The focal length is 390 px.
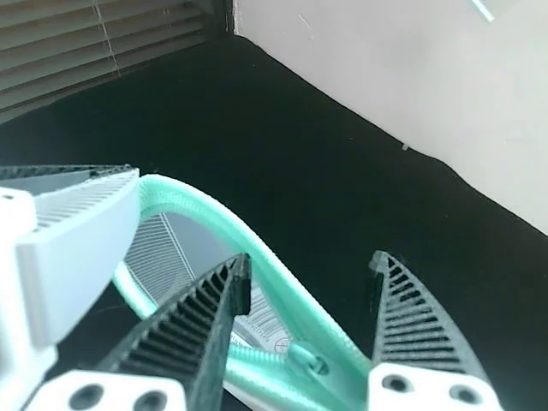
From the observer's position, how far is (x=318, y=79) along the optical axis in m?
0.47

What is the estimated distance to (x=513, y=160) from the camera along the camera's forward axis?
13.32 inches

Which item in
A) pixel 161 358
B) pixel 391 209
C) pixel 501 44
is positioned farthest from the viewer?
pixel 391 209

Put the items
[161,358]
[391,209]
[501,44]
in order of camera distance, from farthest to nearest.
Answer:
[391,209], [501,44], [161,358]

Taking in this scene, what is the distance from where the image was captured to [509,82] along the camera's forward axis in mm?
302

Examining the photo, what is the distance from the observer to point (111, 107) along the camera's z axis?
1.755ft

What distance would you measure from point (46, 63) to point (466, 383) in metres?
0.53

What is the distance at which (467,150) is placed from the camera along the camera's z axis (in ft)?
1.21

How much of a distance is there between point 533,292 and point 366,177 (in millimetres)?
191

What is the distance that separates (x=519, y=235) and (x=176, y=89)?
1.514 ft

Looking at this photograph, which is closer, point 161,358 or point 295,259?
point 161,358

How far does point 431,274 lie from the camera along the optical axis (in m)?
0.37

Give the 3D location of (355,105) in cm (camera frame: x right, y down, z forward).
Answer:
(9.7, -11.0, 45.0)

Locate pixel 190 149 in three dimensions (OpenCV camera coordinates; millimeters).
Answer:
(-102, -64, 485)

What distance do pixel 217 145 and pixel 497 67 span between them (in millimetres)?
308

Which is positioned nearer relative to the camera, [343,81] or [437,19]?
[437,19]

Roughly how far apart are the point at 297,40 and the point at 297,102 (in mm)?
76

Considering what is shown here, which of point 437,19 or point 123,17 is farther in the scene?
point 123,17

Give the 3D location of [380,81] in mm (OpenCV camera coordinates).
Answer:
(113, -123, 403)

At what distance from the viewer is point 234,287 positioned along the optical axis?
0.12 m

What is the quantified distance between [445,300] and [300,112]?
278mm

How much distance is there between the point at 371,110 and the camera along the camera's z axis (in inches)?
17.15

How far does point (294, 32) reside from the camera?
46.1 cm
